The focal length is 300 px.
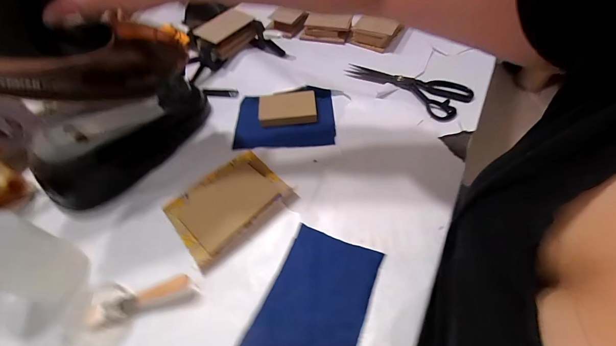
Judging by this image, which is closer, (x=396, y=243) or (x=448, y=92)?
(x=396, y=243)

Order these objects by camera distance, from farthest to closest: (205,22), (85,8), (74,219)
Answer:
(205,22) → (74,219) → (85,8)

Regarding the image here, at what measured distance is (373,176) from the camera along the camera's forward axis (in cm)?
48.0

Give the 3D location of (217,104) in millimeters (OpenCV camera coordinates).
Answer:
(-181, -137, 592)

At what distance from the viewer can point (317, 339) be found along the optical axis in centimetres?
34.6

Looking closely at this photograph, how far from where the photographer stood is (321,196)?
463mm

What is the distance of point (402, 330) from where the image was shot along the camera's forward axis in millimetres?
347

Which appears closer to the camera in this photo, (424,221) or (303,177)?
(424,221)

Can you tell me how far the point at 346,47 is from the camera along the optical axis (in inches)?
27.09

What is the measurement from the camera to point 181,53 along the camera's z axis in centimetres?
45.8

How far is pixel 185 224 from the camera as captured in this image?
17.56 inches

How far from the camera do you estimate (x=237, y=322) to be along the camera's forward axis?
0.372 m

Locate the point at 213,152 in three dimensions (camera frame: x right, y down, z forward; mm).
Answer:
(-166, -36, 521)

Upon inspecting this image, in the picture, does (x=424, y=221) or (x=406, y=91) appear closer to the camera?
(x=424, y=221)

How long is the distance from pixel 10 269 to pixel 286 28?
64.6cm

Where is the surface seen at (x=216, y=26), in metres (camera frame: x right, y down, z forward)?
(-0.202, -0.324, 0.655)

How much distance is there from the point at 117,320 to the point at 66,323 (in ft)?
0.218

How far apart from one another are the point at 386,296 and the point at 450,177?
21.4 cm

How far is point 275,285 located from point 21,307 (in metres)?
0.333

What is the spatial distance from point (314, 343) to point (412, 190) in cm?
25.8

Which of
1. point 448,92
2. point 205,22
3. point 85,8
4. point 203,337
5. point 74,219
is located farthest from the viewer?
point 205,22

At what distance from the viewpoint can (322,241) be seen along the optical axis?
1.393 ft

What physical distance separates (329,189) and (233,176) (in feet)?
0.517
